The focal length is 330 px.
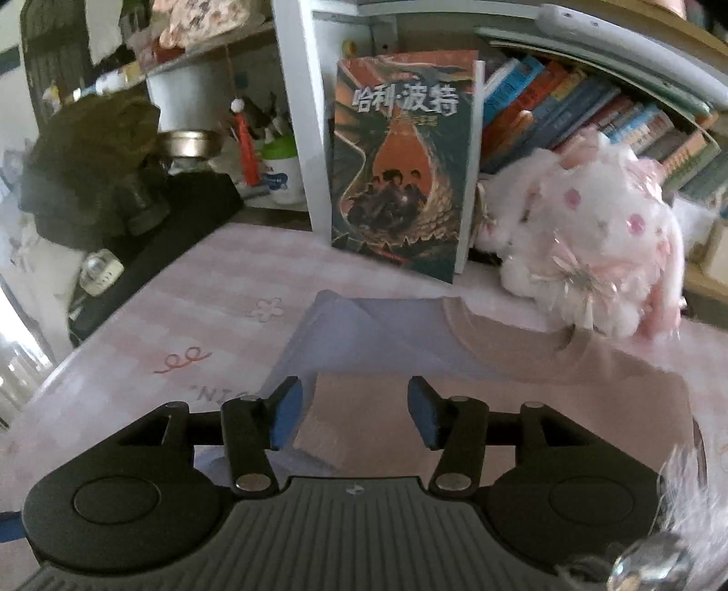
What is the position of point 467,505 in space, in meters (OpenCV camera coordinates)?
(0.020, 0.035, 0.049)

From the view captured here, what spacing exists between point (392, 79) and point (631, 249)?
11.11 inches

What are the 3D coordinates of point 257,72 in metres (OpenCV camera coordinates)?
(-0.222, -0.545, 0.645)

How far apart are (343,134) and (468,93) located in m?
0.156

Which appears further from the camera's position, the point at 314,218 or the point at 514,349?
the point at 314,218

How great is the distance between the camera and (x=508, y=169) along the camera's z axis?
0.307 metres

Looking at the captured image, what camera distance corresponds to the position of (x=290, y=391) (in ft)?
0.366

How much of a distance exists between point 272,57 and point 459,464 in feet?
2.714

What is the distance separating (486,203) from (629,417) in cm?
25.4

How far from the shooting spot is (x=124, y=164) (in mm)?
418

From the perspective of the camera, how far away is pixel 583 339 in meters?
0.255

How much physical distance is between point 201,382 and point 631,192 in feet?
1.360

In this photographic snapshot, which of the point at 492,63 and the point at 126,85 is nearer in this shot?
the point at 492,63

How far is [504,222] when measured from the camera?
0.311 m

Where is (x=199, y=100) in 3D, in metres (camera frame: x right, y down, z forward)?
(-0.351, -0.468, 0.627)

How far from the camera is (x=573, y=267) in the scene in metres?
0.261

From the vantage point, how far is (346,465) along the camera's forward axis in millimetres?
200

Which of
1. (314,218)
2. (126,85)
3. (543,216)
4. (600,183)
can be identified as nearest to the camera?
(600,183)

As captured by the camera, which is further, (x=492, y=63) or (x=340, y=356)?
(x=492, y=63)

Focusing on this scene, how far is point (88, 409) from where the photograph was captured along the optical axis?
0.263 metres

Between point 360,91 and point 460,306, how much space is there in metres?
0.255

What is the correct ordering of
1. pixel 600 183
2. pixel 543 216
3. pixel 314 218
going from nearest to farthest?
pixel 600 183
pixel 543 216
pixel 314 218

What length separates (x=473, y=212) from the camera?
1.071 ft
